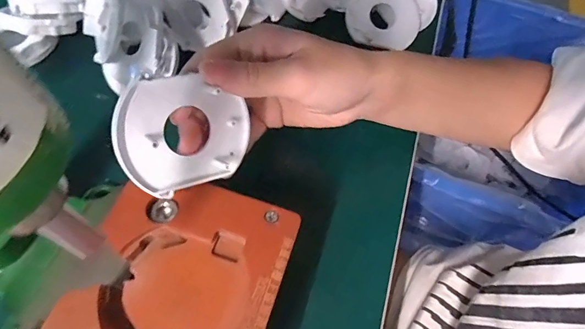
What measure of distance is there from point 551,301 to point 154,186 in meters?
0.27

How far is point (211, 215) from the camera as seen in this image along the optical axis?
0.691ft

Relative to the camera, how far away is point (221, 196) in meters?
0.22

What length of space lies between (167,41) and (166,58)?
0.01 m

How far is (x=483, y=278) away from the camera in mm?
393

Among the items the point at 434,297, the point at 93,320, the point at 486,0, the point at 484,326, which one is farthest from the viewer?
the point at 486,0

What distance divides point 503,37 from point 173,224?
740 millimetres

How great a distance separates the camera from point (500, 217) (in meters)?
0.50

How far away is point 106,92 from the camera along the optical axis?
1.091 feet

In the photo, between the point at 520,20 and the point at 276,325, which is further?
the point at 520,20

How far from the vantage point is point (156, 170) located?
0.631ft

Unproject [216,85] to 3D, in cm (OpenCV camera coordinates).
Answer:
(-3.8, -3.9, 19.2)

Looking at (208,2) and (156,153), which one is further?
(208,2)

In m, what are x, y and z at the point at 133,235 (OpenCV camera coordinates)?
(-0.084, 0.038, 0.204)

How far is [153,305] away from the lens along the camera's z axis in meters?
0.19

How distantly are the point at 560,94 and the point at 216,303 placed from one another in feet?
0.87

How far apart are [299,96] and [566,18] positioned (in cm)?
68.9

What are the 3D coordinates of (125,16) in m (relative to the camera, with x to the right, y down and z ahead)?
(-0.129, -0.114, 0.296)

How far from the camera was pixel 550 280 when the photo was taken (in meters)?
0.26

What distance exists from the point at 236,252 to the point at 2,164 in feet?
0.48

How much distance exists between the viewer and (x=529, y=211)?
19.00 inches

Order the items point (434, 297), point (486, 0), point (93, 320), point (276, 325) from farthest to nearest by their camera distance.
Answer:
point (486, 0) → point (434, 297) → point (276, 325) → point (93, 320)

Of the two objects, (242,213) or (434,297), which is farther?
(434,297)
